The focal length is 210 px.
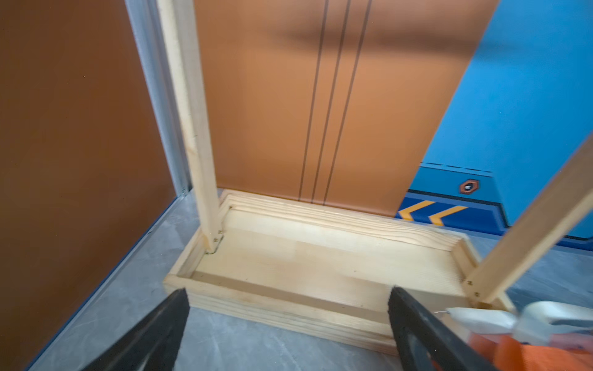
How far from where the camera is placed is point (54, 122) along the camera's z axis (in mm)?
296

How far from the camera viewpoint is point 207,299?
0.321m

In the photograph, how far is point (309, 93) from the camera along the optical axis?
444 mm

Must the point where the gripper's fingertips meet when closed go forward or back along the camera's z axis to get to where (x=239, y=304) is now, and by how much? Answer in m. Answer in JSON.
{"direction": "forward", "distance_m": 0.217}

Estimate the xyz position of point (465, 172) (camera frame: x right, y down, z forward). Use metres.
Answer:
(0.421, -0.021, 0.496)

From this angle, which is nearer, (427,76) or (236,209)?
(427,76)

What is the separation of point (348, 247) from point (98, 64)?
0.561 metres

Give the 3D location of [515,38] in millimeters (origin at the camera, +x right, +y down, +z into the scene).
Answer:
(388, -231, 356)

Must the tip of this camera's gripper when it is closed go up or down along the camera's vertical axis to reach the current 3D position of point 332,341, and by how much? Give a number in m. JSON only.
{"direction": "down", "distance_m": 0.182}

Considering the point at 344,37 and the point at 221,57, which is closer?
the point at 344,37

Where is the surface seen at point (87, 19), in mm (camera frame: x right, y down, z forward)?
(-311, -234, 317)

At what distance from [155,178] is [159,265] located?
0.216 meters

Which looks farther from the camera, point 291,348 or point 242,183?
point 242,183

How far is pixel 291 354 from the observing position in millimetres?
306

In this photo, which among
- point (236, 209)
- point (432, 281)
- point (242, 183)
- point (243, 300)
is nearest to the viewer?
point (243, 300)

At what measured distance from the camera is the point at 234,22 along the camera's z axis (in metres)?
0.396

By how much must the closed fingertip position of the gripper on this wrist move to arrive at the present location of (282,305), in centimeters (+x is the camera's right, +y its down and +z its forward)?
(-1.1, 12.0, 21.3)

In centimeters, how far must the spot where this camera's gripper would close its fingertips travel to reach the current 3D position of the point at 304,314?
24.5

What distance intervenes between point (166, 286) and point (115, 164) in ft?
0.814

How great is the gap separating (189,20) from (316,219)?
40.5 centimetres

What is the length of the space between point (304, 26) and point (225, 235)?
421mm

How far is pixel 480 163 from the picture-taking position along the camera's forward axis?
478 mm

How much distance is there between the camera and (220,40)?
16.37 inches

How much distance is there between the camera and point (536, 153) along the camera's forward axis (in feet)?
1.483

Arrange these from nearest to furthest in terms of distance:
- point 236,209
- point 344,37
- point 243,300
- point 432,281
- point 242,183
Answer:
point 243,300, point 344,37, point 432,281, point 236,209, point 242,183

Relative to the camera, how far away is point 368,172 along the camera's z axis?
1.730 feet

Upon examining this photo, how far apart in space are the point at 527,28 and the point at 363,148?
0.313 m
